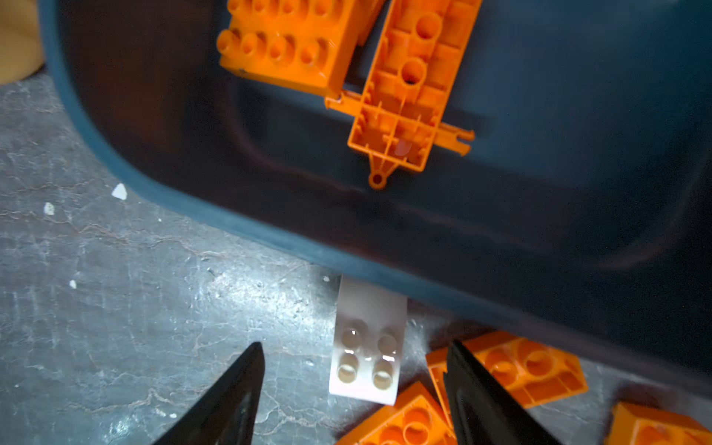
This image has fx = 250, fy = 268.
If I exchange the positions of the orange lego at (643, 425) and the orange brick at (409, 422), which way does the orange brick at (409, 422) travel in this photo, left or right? right
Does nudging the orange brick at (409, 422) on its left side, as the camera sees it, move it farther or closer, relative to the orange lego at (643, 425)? closer
